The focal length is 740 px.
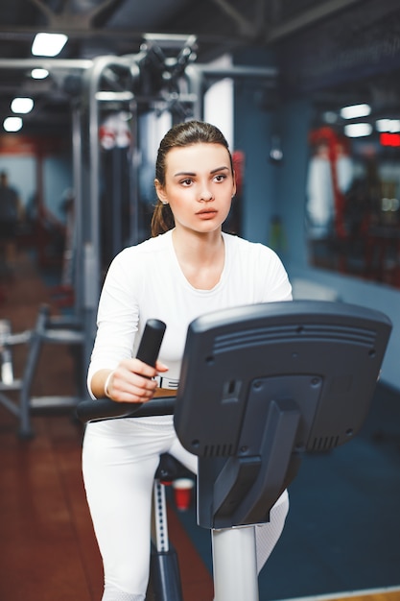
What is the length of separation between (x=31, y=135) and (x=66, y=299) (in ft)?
16.2

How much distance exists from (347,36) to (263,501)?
4.54m

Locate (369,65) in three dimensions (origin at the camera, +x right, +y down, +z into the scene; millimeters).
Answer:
(1076, -1486, 4703)

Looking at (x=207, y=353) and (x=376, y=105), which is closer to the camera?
(x=207, y=353)

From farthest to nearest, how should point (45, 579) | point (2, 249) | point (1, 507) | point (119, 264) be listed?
1. point (2, 249)
2. point (1, 507)
3. point (45, 579)
4. point (119, 264)

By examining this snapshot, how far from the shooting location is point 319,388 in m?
1.02

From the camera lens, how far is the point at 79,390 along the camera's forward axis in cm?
441

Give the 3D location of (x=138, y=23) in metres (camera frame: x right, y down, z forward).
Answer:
(-0.72, -3.24, 8.68)

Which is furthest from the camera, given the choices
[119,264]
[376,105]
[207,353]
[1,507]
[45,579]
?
[376,105]

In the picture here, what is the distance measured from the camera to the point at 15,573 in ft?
8.41

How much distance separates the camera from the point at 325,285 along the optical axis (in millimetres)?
6113

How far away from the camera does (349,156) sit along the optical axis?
5883 millimetres

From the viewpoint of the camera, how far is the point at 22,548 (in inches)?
109

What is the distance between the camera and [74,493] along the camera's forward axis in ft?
10.8

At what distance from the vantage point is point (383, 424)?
4.27 m

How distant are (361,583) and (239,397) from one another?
69.3 inches

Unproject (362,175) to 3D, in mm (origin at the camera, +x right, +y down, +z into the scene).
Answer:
(1241, -958, 5680)

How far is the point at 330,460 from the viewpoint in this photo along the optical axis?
3.66 meters

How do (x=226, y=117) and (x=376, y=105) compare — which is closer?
(x=376, y=105)

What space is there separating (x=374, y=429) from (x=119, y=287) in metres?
3.11

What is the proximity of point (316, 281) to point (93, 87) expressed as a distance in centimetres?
332

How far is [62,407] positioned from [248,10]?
4.00 m

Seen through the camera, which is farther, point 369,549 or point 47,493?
point 47,493
